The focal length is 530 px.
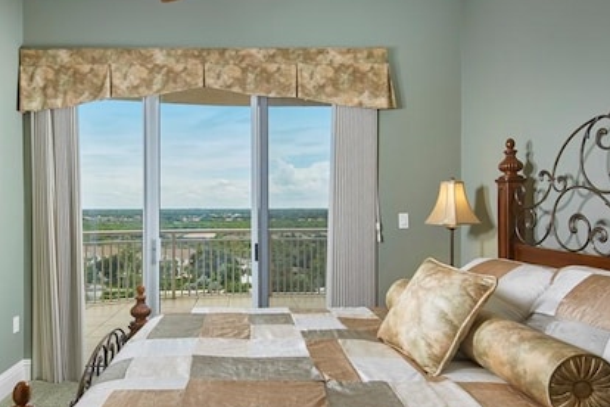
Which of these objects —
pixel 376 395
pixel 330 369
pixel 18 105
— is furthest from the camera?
pixel 18 105

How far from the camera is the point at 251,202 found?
399 centimetres

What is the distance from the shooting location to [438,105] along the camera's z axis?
4.04 metres

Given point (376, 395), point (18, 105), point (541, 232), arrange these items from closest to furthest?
1. point (376, 395)
2. point (541, 232)
3. point (18, 105)

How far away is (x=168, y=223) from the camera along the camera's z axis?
13.0 ft

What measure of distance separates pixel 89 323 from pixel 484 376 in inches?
121

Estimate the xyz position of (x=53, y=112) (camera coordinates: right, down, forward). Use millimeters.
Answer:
(-1810, -653, 3698)

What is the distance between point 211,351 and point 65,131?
98.2 inches

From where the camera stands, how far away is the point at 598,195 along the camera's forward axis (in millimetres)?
2520

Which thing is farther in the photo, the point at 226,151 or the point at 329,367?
the point at 226,151

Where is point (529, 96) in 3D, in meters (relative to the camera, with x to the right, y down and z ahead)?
(1.25, -0.59, 3.20)

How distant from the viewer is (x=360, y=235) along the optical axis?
3.94 metres

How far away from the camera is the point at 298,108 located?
13.1 feet

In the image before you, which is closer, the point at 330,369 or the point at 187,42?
the point at 330,369

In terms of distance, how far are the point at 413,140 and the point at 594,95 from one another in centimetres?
147

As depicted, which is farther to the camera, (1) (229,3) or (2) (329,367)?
(1) (229,3)

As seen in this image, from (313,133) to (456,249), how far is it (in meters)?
1.36

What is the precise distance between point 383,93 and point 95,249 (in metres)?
2.41

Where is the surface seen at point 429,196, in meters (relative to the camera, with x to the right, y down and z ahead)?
(0.90, -0.04, 4.02)

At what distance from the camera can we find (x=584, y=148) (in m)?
2.70

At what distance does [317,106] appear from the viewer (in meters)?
4.00

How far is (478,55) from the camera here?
12.6 feet

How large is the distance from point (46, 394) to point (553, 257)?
10.5 feet
